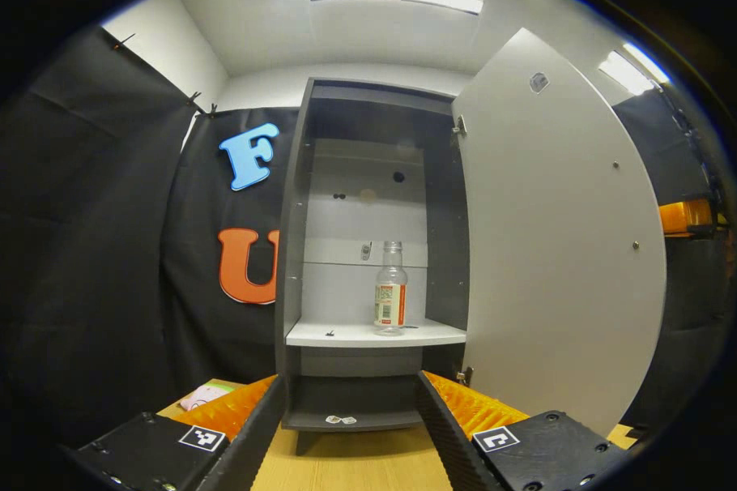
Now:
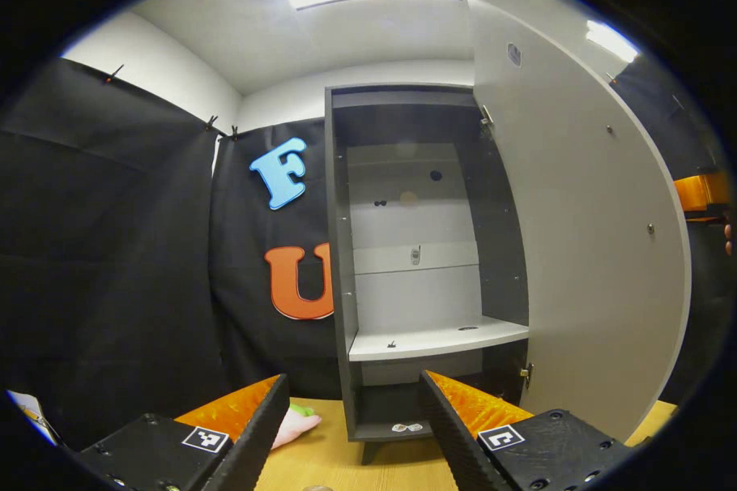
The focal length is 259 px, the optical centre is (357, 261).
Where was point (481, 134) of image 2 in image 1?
[450, 142]
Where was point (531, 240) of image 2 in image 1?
[480, 246]
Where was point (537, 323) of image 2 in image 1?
[475, 329]
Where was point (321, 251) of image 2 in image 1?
[274, 237]
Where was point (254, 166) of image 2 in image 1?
[224, 146]
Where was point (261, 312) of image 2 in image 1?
[207, 291]
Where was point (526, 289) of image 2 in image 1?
[467, 295]
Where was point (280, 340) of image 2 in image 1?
[222, 321]
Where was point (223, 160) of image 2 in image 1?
[195, 136]
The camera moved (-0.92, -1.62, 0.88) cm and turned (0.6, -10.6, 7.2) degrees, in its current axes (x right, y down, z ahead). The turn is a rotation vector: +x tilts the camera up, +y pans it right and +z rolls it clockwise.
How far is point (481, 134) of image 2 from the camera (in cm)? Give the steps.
In image 1: (450, 142)
Lens distortion: too large to triangulate
Estimated depth ~ 48.4 cm
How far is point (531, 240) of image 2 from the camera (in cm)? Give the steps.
In image 1: (480, 246)
Lens distortion: too large to triangulate
Estimated depth ~ 37.2 cm
